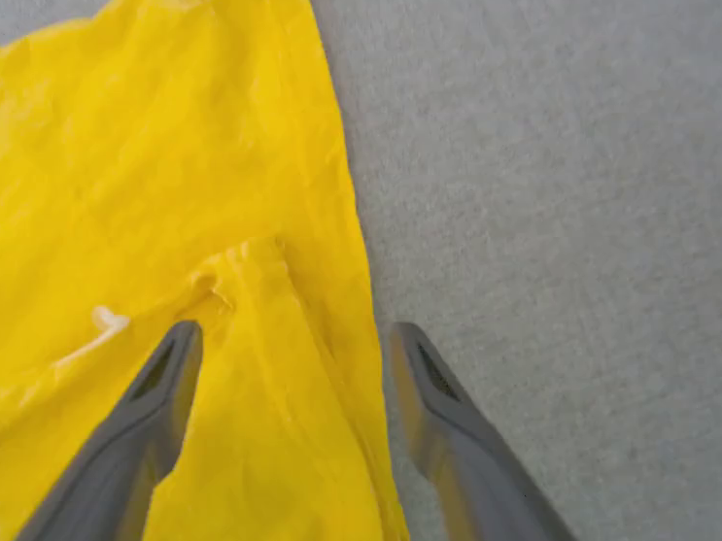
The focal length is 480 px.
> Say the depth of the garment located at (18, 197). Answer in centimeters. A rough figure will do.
17 centimeters
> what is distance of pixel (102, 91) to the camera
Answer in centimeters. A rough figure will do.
18 centimeters
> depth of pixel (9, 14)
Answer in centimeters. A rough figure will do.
22 centimeters
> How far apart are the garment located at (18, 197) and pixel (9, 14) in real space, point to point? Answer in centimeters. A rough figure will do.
12 centimeters
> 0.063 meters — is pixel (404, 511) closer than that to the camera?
no
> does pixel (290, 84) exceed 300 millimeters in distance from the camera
no
